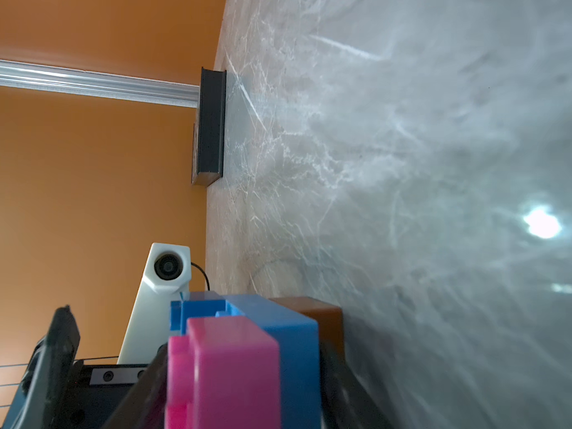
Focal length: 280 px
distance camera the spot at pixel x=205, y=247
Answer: 69.9 cm
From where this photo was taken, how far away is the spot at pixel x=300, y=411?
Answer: 8.5 cm
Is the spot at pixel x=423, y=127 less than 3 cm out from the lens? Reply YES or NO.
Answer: NO
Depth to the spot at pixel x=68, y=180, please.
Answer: 59.9 cm
